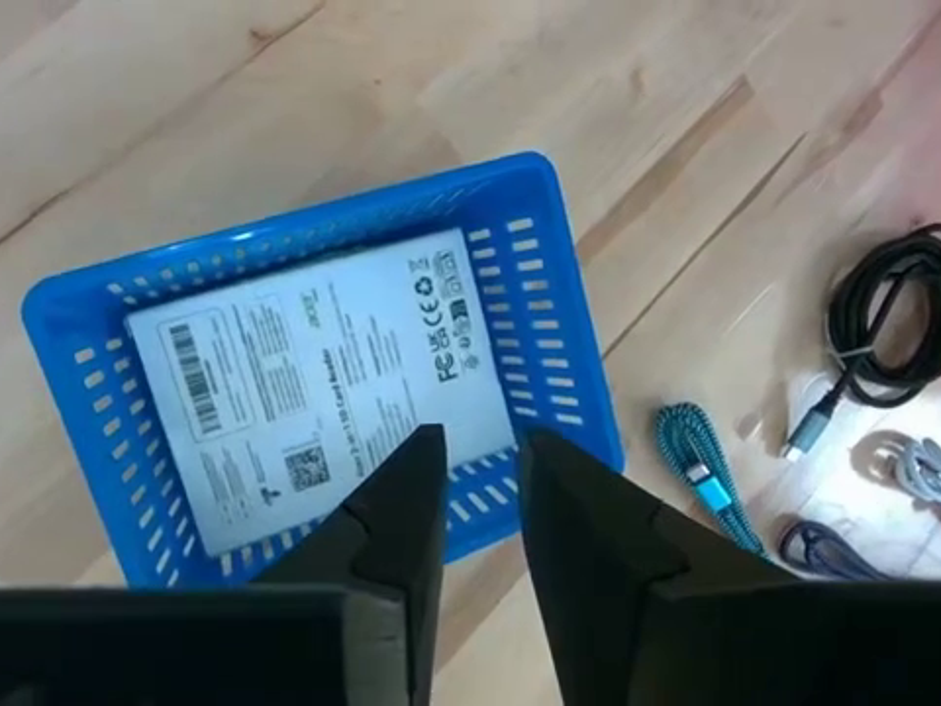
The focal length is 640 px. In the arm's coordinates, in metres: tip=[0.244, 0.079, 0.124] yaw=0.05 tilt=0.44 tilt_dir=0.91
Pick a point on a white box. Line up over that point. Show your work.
White box: at (330, 395)
Going straight down, the gripper lands at: (362, 386)
Offset right in the image ≈ -0.011 m
Offset up in the image ≈ -0.003 m
Image right, in the arm's axes = (cos(yaw), sin(yaw)) = (cos(0.05), sin(0.05)) = (0.999, 0.050)
Image up, in the arm's axes = (-sin(yaw), cos(yaw)) = (-0.050, 0.999)
Move = offset right × image right + offset up × image up = -0.011 × (0.999, 0.050) + (-0.003) × (-0.050, 0.999) = (-0.011, -0.004) m
New position = tip + move = (0.244, 0.079) + (-0.011, -0.004) = (0.233, 0.075) m
Length of the move = √((-0.011)² + (-0.004)²) = 0.012 m
Lined up before the move (within 0.02 m)? 0.012 < 0.02, so yes
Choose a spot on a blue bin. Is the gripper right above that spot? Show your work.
Blue bin: at (75, 316)
Going straight down, the gripper lands at: (362, 386)
Offset right in the image ≈ -0.087 m
Offset up in the image ≈ 0.023 m
Image right, in the arm's axes = (cos(yaw), sin(yaw)) = (cos(0.05), sin(0.05)) = (0.999, 0.050)
Image up, in the arm's axes = (-sin(yaw), cos(yaw)) = (-0.050, 0.999)
Move = offset right × image right + offset up × image up = -0.087 × (0.999, 0.050) + 0.023 × (-0.050, 0.999) = (-0.088, 0.019) m
New position = tip + move = (0.244, 0.079) + (-0.088, 0.019) = (0.156, 0.098) m
Length of the move = √((-0.088)² + 0.019²) = 0.090 m
Lined up (within 0.02 m)? 0.090 ≥ 0.02, so no
